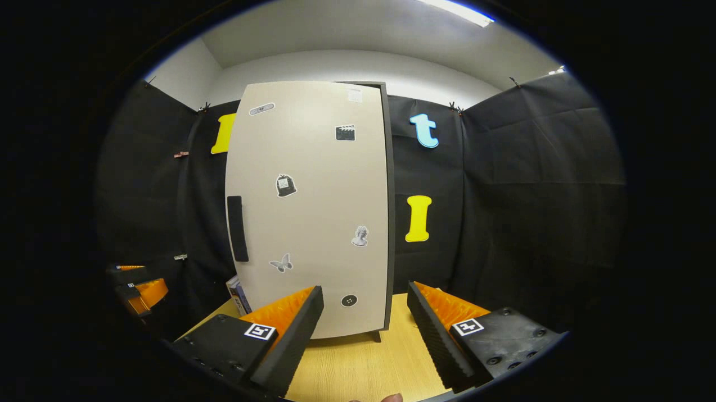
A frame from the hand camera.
Comparing the spot at pixel (352, 104) and the spot at pixel (474, 212), the more distant object is the spot at pixel (474, 212).
Of the spot at pixel (505, 163) and the spot at pixel (258, 152), the more distant from the viewpoint is the spot at pixel (505, 163).
The depth gap between the spot at pixel (330, 277) and the farther spot at pixel (441, 198) is 661 mm.
The estimated depth of the beige cabinet door at pixel (310, 208) from the camera is 324 mm.
From the viewpoint of this photo, the spot at pixel (220, 219) is 770 mm away.
The distance separating the spot at pixel (258, 152) and the beige cabinet door at pixel (310, 208) is roughly 156 mm.
